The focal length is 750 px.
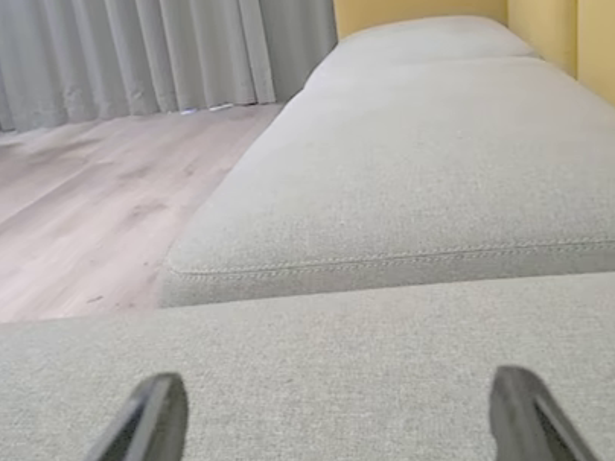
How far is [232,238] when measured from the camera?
0.72m

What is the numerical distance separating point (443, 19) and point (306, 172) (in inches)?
78.88

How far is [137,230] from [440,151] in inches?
52.84

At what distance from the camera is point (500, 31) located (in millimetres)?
2141

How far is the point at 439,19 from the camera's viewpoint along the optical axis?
8.849 feet

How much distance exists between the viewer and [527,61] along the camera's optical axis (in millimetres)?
1482

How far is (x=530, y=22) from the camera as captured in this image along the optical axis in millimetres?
2053

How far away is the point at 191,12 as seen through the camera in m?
3.78

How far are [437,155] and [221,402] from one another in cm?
53.1

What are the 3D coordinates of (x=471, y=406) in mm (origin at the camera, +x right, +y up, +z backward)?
(73, -78, -324)

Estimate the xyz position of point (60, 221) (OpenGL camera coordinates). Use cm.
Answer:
(-72.0, 2.2, -223.3)

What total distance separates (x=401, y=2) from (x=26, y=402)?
104.46 inches

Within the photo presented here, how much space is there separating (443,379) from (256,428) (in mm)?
92

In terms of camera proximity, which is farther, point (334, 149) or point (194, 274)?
point (334, 149)

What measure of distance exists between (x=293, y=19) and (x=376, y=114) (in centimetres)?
279.9

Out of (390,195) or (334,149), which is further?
(334,149)

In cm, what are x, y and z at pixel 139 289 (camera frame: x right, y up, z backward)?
(-36.2, -13.0, -162.5)

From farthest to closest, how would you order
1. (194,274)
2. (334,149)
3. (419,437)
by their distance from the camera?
(334,149) > (194,274) > (419,437)

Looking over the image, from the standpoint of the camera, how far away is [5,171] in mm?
3059

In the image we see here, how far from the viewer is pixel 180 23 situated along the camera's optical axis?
3.80 meters

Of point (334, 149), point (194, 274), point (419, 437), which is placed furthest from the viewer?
point (334, 149)

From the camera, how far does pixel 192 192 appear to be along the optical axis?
92.04 inches
